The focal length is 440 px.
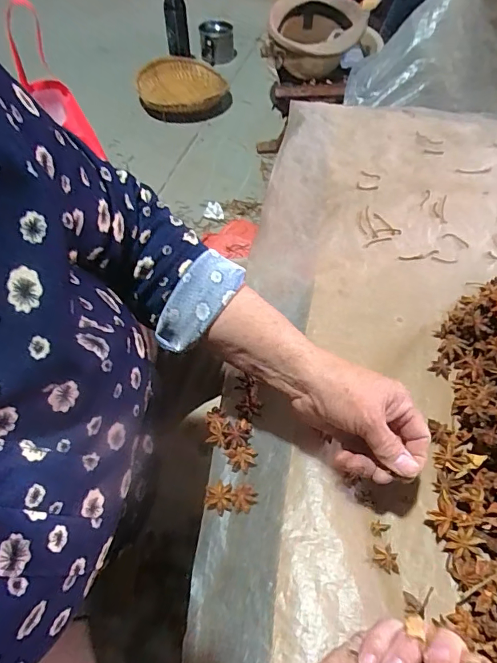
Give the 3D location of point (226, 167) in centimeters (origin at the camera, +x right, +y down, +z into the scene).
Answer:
(-6.9, -52.1, 147.0)

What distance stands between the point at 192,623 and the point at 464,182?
68.5cm

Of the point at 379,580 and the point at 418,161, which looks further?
the point at 418,161

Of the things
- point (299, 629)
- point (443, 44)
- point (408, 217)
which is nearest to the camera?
point (299, 629)

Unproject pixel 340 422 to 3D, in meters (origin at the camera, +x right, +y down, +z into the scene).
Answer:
(0.071, 0.070, 0.332)

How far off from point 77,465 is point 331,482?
22.5 cm

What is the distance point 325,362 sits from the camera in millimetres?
340

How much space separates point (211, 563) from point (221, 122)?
1580 millimetres

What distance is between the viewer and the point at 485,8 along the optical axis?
41.32 inches

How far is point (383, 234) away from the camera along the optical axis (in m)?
0.586

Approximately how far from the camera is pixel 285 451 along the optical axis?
16.32 inches

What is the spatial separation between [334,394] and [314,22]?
4.159ft

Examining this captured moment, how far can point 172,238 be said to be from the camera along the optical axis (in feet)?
1.229

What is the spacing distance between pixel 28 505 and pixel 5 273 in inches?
4.73

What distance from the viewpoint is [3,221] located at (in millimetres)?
212

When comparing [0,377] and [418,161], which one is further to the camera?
[418,161]

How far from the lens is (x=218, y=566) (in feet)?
1.235

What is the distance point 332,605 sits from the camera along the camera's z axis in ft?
1.071

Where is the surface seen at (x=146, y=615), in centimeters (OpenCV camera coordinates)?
(-16.3, 45.5, 68.0)

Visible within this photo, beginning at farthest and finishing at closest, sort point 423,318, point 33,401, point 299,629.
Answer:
point 423,318
point 299,629
point 33,401

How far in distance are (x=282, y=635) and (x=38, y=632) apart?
6.93 inches

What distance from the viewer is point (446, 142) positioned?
2.462ft

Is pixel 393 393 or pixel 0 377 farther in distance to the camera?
pixel 393 393
